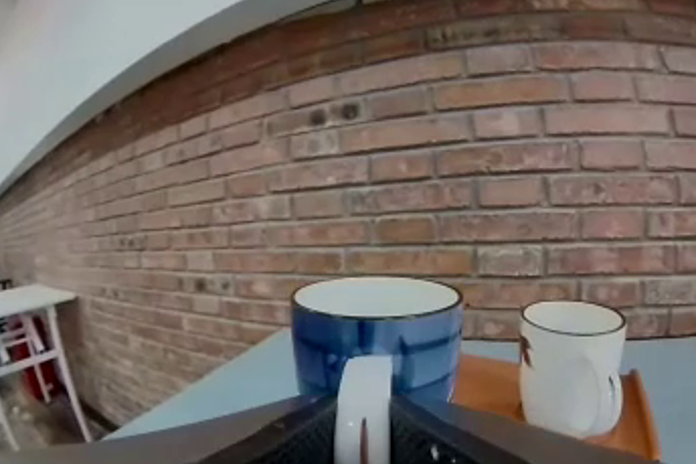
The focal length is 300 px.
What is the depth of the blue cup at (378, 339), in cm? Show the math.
Physical size ≈ 6.8 cm
Edge pixels: (292, 339), (460, 339)
Size in the image = 460 - 292 = 168 px
Depth = focal length · physical size / size in the image = 300 · 6.8 / 168 = 12.1 cm
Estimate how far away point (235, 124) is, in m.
0.651
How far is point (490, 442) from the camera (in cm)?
6.9
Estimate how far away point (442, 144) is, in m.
0.503
